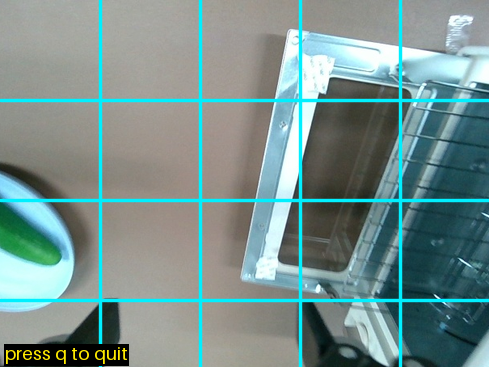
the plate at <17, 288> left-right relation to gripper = left
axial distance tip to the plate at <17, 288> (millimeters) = 279
